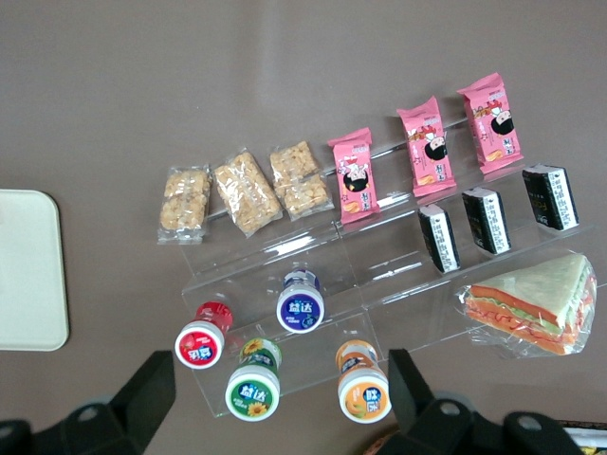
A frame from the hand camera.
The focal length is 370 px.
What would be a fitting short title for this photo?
Snacks on a clear tiered stand
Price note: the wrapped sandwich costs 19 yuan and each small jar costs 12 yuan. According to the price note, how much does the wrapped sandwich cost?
The wrapped sandwich costs 19 yuan.
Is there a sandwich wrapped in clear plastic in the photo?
Yes, on the right.
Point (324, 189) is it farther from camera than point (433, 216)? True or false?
true
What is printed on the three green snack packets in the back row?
The three printed packets in the back row are pink, not green, and they show a black-and-white cartoon character.
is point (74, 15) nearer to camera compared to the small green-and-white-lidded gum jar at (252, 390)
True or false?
false
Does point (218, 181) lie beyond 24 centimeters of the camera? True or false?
true
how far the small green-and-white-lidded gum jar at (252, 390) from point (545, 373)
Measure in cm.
~52.9 centimeters
